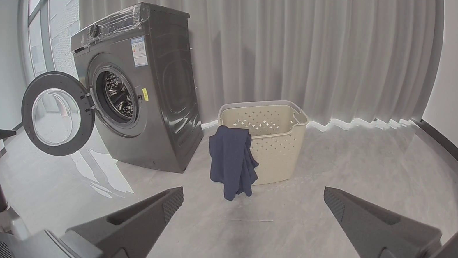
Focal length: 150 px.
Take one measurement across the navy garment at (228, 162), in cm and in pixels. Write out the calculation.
Physical span ≈ 18.8 cm
Edges: (211, 163), (256, 161)
Span in the image = √((256 − 211)² + (163 − 161)²) = 45 px
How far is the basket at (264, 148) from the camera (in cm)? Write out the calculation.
Physical span ≈ 41.6 cm
Edges: (262, 102), (267, 183)
Span in the image = √((267 − 262)² + (183 − 102)²) = 81 px
Depth = focal length × physical span ÷ span in the image = 150 × 41.6 ÷ 81 = 77.0 cm
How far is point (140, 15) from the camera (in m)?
0.41
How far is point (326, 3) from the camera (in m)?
0.80
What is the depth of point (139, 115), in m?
0.61
